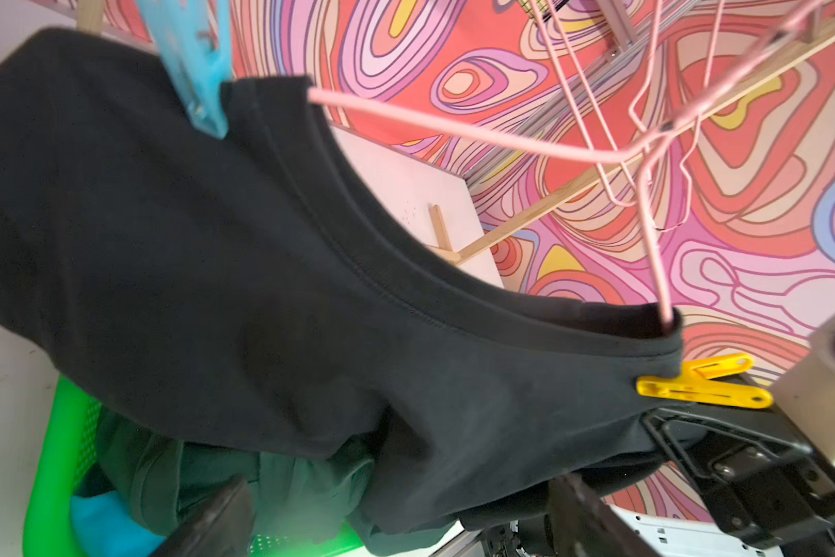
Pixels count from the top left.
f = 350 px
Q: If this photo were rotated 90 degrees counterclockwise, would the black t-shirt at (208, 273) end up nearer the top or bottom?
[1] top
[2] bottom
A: 2
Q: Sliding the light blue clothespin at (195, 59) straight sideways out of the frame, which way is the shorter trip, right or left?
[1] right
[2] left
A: 2
